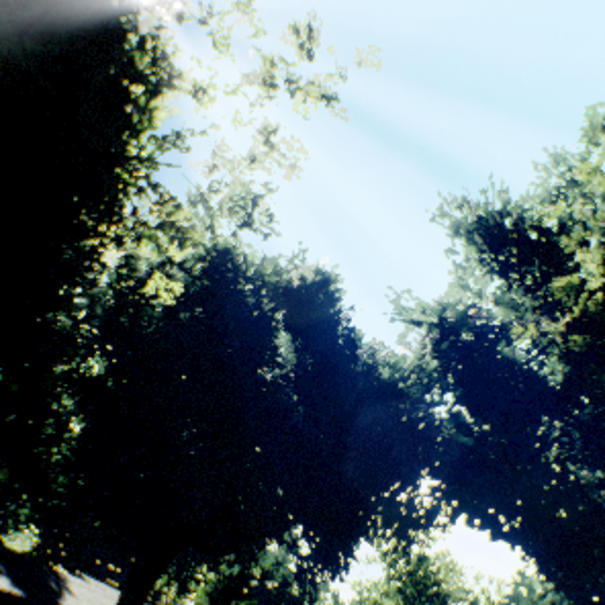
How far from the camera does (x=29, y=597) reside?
116ft

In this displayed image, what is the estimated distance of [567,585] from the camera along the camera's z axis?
82.9 ft

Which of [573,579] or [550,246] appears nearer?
[573,579]

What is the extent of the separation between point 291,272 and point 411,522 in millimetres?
15656

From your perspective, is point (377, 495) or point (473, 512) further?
point (377, 495)

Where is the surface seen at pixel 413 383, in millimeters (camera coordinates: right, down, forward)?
(6107, 4487, 34740)

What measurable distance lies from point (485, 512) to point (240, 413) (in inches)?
567

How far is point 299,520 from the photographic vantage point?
140 feet

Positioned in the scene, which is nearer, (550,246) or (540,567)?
(540,567)

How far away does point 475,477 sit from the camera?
2684 cm

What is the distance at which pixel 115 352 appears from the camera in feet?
122

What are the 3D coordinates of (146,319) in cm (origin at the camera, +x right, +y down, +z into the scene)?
(-864, 116, 3747)

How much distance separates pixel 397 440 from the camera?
31.8 meters

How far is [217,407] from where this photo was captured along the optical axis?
3454 centimetres

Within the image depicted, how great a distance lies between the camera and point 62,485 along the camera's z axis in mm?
33141

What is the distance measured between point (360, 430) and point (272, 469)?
5.23 metres

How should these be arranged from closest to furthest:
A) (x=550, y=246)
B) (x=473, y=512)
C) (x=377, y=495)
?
(x=473, y=512) → (x=550, y=246) → (x=377, y=495)

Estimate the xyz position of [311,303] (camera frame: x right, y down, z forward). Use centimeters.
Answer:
(64, 22, 3701)

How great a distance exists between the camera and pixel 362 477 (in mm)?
34474

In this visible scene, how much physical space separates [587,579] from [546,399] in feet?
24.8

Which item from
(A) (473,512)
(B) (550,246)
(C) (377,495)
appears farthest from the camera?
(C) (377,495)

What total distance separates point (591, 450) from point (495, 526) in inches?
196

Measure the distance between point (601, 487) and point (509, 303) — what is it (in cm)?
1021
